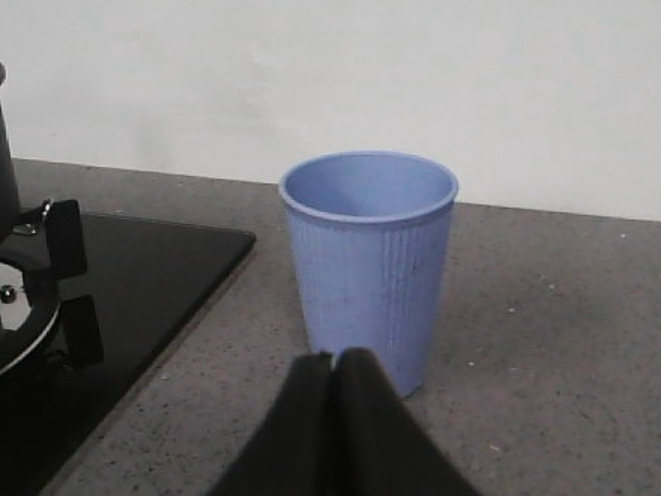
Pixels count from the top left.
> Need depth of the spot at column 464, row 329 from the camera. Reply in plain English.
Maybe 42.8 cm.
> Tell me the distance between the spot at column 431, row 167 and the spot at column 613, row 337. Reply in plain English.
Straight line: 15.4 cm.
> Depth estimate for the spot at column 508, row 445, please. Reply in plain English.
Around 34.4 cm.
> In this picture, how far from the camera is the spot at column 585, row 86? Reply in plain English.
Approximately 51.0 cm.
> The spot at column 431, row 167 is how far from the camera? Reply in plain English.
Around 35.7 cm.
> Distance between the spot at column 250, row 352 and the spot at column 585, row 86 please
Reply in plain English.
~29.5 cm
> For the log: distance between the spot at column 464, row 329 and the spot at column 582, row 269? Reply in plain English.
Somewhere around 11.2 cm.
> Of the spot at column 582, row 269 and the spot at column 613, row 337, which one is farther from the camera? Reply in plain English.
Looks like the spot at column 582, row 269.
